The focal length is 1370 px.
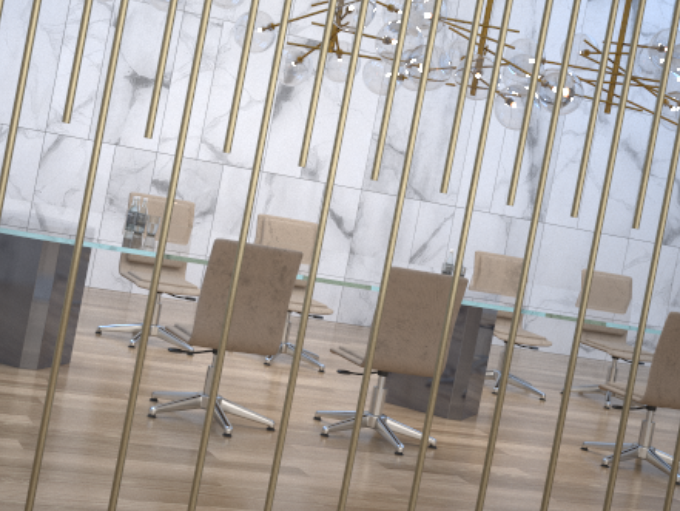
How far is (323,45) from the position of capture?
400 centimetres

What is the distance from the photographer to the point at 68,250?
782cm

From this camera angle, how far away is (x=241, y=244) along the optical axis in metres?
3.98

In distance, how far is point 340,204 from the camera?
12593 mm

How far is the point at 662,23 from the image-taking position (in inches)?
541

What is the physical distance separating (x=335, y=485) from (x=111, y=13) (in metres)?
6.19

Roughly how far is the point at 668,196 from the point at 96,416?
3444 mm

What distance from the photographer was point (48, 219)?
7879mm

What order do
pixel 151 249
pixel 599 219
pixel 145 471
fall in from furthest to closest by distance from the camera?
pixel 151 249
pixel 145 471
pixel 599 219

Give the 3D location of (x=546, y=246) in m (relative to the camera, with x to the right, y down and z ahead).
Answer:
(2.01, -0.10, 13.55)

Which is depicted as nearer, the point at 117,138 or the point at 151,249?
the point at 151,249

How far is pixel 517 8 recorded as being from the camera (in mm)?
13048

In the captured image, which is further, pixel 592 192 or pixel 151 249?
pixel 592 192

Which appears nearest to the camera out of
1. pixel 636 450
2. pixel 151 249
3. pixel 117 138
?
pixel 151 249

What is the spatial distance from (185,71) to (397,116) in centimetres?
209

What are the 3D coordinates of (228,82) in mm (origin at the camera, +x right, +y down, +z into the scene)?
(-981, -1527, 11988)

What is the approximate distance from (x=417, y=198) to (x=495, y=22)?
1.84m

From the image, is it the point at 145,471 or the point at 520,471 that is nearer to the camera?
the point at 145,471

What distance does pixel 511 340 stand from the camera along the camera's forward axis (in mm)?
4397

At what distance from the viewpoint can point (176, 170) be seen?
3867 millimetres

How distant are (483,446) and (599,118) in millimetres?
6168

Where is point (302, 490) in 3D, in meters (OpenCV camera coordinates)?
(-0.17, 1.06, 6.30)

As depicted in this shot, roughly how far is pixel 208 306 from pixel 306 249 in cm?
258
